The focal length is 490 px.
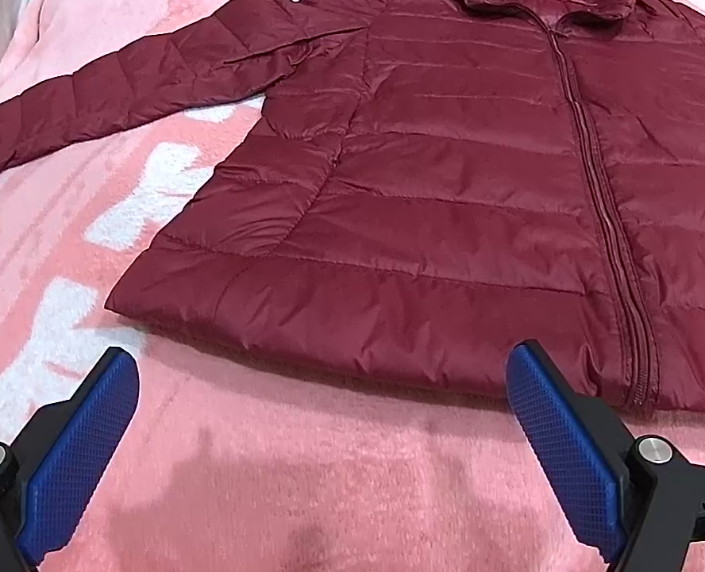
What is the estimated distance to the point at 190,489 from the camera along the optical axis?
198 mm

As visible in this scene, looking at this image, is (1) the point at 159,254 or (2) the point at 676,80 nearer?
(1) the point at 159,254

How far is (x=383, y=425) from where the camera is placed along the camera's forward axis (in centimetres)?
21.6

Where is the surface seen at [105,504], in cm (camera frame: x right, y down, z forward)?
(-11.0, 10.5, 19.1)

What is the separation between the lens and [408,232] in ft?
0.833

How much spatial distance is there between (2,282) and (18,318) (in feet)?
0.139

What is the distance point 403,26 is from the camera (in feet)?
1.475

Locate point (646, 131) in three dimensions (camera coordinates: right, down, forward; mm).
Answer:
(226, -109, 312)

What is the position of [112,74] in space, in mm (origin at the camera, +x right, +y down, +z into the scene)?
(-250, -213, 432)

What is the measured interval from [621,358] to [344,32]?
403 mm

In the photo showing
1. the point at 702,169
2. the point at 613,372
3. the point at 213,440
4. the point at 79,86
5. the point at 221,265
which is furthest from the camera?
the point at 79,86

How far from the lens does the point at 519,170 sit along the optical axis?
0.288 metres

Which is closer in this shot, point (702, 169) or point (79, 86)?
point (702, 169)

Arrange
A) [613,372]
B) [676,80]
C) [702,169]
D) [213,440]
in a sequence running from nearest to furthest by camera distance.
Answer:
1. [613,372]
2. [213,440]
3. [702,169]
4. [676,80]

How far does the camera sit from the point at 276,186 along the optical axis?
0.964 ft

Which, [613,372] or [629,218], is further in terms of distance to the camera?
[629,218]

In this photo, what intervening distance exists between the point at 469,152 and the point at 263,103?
181 millimetres

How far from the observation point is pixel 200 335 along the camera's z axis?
0.729ft

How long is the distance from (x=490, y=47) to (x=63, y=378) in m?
0.440

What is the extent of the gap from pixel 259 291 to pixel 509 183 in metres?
0.160

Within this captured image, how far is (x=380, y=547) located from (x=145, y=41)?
52.7 centimetres

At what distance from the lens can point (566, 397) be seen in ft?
0.305

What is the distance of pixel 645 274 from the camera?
223mm
